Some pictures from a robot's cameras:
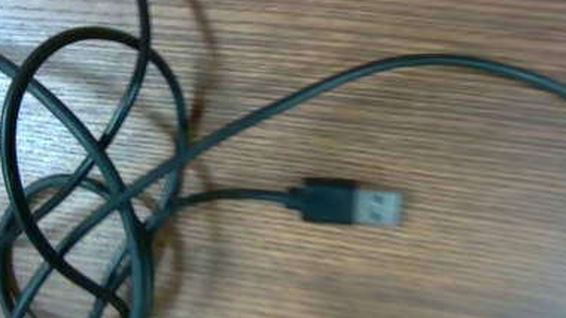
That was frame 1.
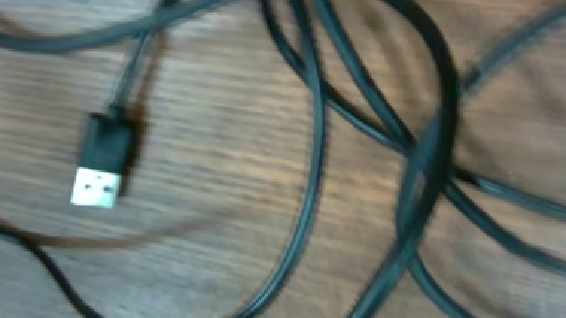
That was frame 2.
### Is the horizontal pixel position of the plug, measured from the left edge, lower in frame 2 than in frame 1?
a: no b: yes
b

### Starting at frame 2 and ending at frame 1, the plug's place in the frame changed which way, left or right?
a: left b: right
b

